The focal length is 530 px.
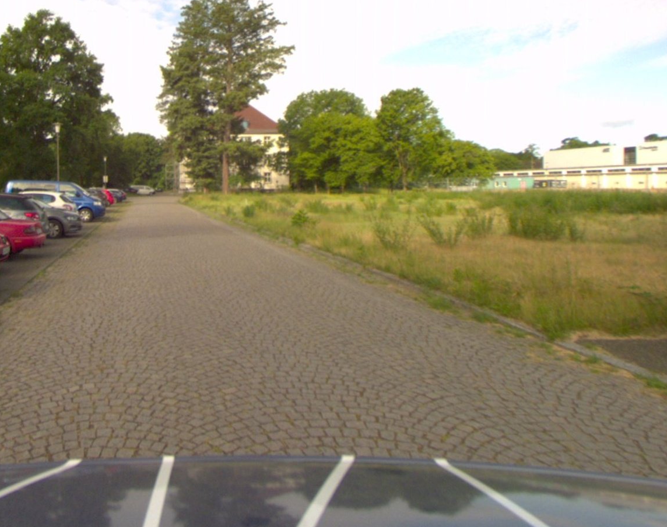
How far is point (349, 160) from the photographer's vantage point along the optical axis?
70.3m

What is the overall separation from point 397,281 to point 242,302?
3060mm

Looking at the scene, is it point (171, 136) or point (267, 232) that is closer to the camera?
point (267, 232)

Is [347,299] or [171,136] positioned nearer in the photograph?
[347,299]

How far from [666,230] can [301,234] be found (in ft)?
33.4

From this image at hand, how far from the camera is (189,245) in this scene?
14.2 meters

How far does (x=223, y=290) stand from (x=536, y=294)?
4.22 meters

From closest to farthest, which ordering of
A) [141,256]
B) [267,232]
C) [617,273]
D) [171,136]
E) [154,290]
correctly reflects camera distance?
[154,290], [617,273], [141,256], [267,232], [171,136]

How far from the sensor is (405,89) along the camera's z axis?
5933cm

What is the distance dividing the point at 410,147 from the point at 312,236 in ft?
140

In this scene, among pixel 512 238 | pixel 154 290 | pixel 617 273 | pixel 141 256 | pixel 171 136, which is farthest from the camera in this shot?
pixel 171 136

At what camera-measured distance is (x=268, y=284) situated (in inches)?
363

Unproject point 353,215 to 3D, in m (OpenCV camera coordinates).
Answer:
(0.59, -2.24, 26.06)

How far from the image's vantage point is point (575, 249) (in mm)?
14192

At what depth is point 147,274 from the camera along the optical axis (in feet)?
31.3

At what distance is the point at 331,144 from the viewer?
70181 millimetres

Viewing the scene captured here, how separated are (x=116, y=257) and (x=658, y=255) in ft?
36.4

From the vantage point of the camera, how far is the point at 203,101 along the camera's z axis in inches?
2426

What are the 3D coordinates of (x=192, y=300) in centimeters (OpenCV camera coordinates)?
(-205, 57, 752)

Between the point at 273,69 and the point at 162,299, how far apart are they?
56.9m

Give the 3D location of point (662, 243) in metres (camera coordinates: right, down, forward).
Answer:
(7.02, -0.60, 15.02)

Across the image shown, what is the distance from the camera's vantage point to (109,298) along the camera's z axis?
745cm

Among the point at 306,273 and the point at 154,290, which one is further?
the point at 306,273
